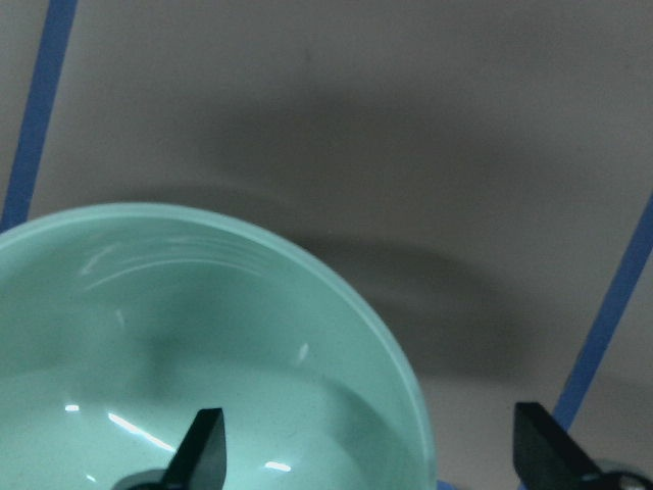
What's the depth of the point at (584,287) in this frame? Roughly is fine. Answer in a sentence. From where the picture was taken, the point at (584,287) is about 7 inches away.
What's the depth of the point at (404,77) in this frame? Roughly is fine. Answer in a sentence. From where the picture was taken, the point at (404,77) is about 7 inches away.
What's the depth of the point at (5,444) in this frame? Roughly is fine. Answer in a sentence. From where the picture was taken, the point at (5,444) is about 6 inches away.
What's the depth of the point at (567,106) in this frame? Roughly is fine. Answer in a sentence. From where the picture was taken, the point at (567,106) is about 7 inches away.
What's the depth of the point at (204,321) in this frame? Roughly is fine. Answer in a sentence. From where the picture was taken, the point at (204,321) is about 7 inches away.
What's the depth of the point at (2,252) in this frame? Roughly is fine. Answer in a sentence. From where the picture was taken, the point at (2,252) is about 4 inches away.
